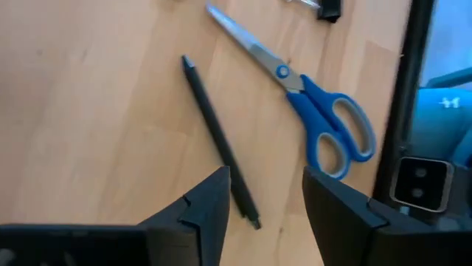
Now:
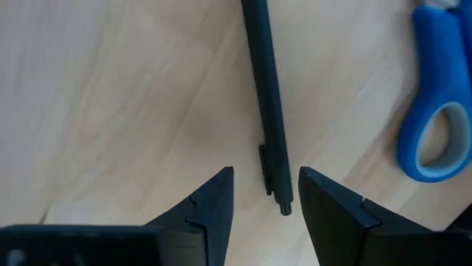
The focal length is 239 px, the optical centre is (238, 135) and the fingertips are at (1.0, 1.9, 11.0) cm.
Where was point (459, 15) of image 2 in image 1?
[307, 94]
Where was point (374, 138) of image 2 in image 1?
[295, 166]
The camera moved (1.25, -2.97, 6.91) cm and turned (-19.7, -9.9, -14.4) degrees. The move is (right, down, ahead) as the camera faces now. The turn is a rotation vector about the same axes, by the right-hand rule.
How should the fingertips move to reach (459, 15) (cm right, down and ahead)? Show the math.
In image 1: (307, 94)
Lens distortion: small
With the camera's turn undone = (307, 94) rotated by (19.7, 9.9, 14.4) degrees = (388, 23)
Disparity in x = 388 − 459 = -71 px
Pixels from centre = 388 − 238 = 150 px
Depth = (focal length × move right − pixels from centre × move ahead) ÷ disparity = (239 × 1.25 − 150 × 6.91) ÷ (-71) = (298.75 − 1036.5) ÷ (-71) = -737.75 ÷ (-71) = 10.4 cm
Right of the camera = (x − centre x) × depth ÷ focal length = (459 − 238) × 10.4 ÷ 239 = 9.6 cm
Down from the camera = (y − centre y) × depth ÷ focal length = (15 − 135) × 10.4 ÷ 239 = -5.2 cm
Offset = (right, down, depth) − fingertips = (9.6, -5.2, 10.4) − (1.0, 1.9, 11.0) = (8.6, -7.1, -0.6) cm
Between the fingers? no
